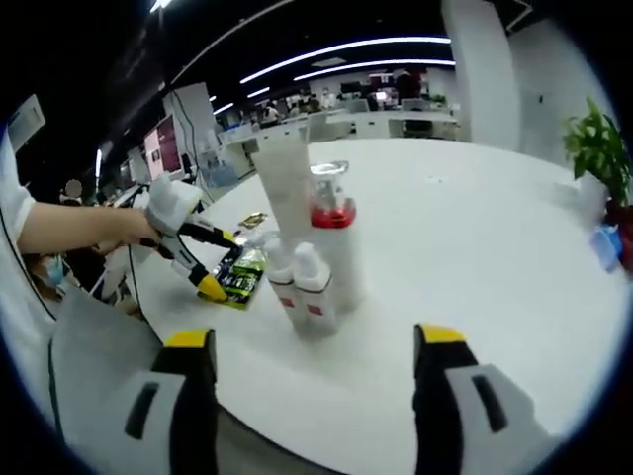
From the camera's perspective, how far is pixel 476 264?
0.763ft

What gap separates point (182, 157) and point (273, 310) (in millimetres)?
607

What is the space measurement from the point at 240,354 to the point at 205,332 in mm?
156

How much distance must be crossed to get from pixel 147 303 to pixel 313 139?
1.923 metres

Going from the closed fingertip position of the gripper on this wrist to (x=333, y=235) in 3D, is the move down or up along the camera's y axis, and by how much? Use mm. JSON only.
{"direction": "up", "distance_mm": 57}

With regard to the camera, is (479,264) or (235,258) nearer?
(479,264)

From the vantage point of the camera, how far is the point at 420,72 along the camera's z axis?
333.4 cm

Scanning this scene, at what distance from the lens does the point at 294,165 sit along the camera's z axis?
0.586 feet

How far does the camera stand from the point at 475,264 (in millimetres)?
233

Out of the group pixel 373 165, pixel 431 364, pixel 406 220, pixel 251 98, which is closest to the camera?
pixel 431 364

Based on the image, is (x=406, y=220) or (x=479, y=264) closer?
(x=479, y=264)

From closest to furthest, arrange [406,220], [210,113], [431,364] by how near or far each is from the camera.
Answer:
[431,364] < [406,220] < [210,113]

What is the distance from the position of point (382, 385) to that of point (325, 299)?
0.106 m

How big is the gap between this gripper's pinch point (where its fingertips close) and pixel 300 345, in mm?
111

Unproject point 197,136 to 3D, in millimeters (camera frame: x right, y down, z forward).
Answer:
(-2551, -2192, 3622)

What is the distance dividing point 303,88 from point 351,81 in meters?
1.270

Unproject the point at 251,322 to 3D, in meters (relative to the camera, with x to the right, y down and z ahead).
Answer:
(-0.083, 0.114, 0.250)

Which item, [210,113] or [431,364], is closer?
[431,364]

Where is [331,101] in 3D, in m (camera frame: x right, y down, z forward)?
(0.427, -3.288, 4.273)

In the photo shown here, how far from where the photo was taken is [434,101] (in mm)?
3600

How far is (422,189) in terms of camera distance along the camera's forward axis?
0.439 meters

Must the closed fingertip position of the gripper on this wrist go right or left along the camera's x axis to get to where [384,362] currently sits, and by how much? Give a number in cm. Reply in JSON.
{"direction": "right", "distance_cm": 5.9}

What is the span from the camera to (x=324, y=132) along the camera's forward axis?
200.2 cm

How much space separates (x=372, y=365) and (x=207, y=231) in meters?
0.332

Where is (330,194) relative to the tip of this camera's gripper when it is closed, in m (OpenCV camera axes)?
(0.002, -0.090, 0.042)

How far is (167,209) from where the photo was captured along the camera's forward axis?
9.06 inches

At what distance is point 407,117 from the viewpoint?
1950mm
